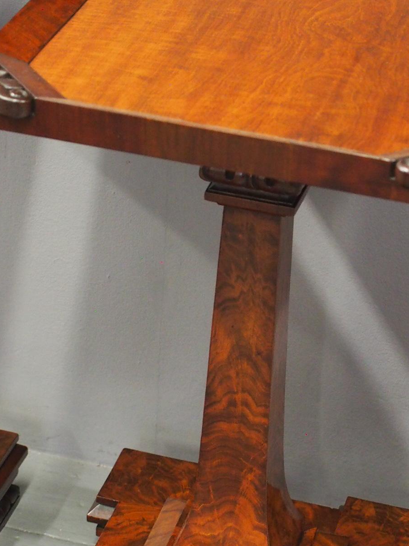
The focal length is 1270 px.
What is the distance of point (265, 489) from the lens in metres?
1.76

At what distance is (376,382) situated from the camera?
2.10 metres

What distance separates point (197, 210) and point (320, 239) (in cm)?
20

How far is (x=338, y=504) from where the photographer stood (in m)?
2.22

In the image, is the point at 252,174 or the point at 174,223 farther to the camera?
the point at 174,223

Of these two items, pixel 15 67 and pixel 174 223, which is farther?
pixel 174 223

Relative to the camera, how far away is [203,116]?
1337 millimetres

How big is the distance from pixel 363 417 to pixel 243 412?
0.47 metres

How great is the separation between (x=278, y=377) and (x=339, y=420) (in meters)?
0.44

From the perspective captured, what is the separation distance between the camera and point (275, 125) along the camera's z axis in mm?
1330

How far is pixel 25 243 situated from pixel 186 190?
0.31 m

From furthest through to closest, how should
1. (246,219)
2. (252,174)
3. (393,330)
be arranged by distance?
(393,330), (246,219), (252,174)

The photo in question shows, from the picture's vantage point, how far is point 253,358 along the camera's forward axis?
1.70 m

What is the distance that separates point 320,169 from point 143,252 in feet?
2.79

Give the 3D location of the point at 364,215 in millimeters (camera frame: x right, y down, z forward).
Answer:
(248, -89, 1976)

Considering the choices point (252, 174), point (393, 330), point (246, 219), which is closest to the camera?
point (252, 174)

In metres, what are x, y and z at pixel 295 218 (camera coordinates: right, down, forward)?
(0.14, -0.09, 2.01)

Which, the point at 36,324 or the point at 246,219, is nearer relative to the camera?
the point at 246,219

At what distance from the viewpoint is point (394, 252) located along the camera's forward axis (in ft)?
6.54

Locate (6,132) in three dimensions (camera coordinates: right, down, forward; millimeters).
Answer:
(-301, -212, 1964)

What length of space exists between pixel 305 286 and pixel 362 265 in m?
0.10

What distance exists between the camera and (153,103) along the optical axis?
4.45ft

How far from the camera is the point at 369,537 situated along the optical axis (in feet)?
6.58
